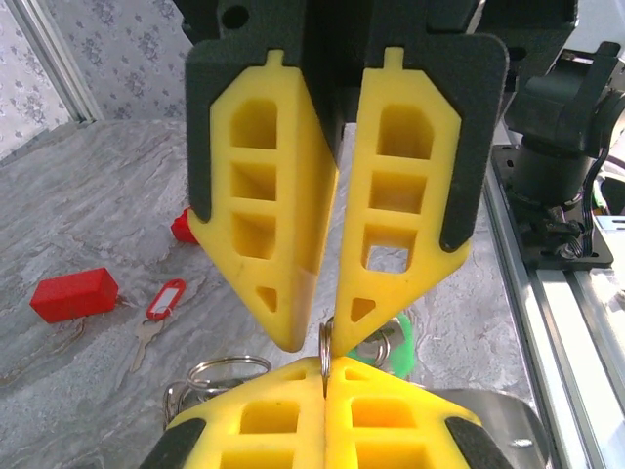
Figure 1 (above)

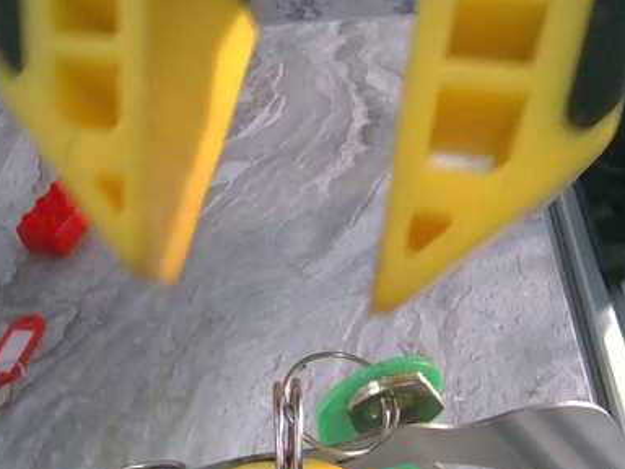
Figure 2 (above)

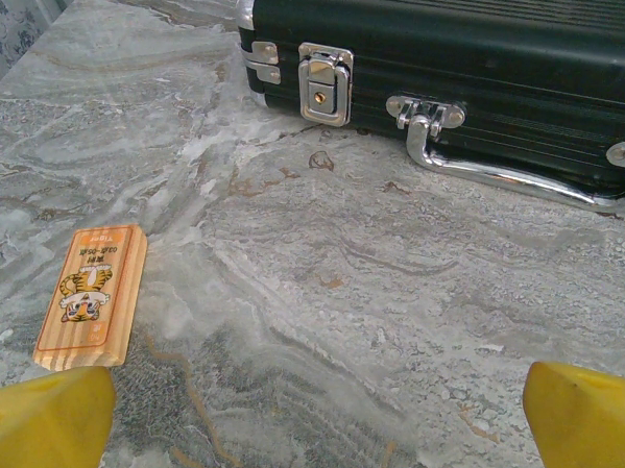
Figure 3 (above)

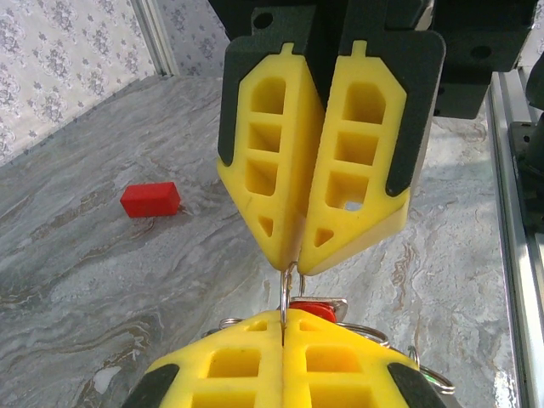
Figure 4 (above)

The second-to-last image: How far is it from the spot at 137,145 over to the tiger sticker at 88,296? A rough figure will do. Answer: About 11 cm
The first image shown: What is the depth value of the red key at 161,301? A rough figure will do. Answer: About 35 cm
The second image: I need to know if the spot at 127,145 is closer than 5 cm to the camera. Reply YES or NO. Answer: NO
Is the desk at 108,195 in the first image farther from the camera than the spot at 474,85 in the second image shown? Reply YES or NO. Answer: YES
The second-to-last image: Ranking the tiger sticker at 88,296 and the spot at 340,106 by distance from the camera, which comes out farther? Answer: The spot at 340,106
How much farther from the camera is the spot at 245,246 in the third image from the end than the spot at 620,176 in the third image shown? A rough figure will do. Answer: 21 cm
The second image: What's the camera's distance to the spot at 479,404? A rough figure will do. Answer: About 30 cm
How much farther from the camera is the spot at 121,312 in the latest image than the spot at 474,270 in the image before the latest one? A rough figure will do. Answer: 14 cm
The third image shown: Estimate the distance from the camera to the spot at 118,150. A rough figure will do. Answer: About 24 cm
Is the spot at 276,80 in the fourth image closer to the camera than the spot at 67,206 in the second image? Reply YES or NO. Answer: YES
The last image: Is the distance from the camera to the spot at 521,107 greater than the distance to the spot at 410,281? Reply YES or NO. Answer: YES
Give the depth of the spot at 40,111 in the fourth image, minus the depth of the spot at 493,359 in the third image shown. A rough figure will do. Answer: 45 cm
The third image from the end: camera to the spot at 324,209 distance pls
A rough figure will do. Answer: About 41 cm
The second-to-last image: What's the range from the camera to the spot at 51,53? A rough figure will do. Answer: About 31 cm
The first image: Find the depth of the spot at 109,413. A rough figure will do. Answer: About 28 cm
